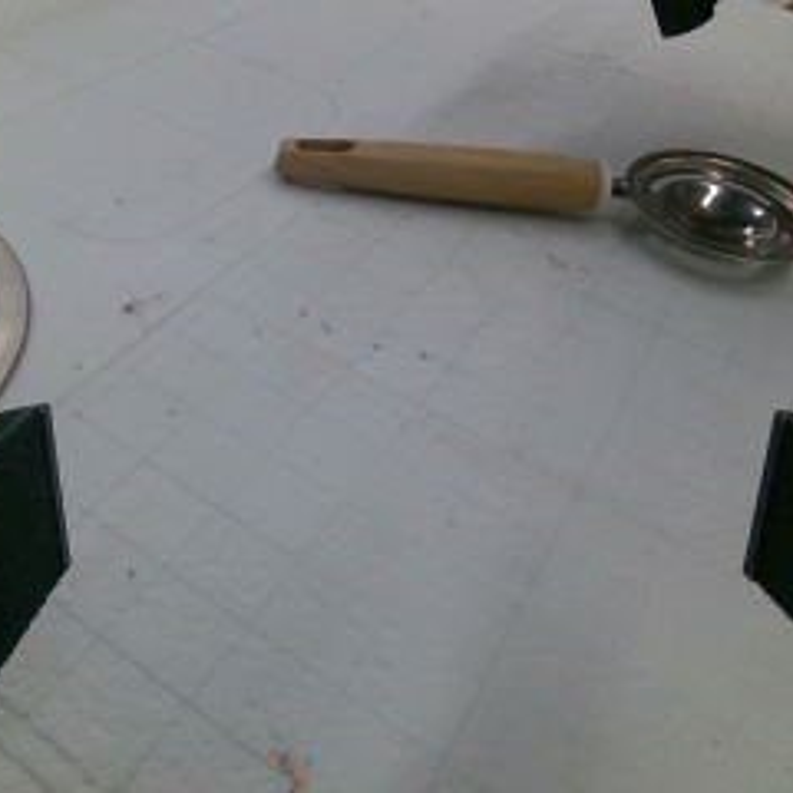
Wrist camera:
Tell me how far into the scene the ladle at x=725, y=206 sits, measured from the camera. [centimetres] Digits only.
28.4
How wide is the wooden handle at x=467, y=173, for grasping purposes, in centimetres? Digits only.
2.0
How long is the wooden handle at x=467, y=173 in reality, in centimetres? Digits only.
12.6
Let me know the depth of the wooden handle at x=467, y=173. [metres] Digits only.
0.268
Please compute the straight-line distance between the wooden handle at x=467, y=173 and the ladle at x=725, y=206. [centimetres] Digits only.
10.7
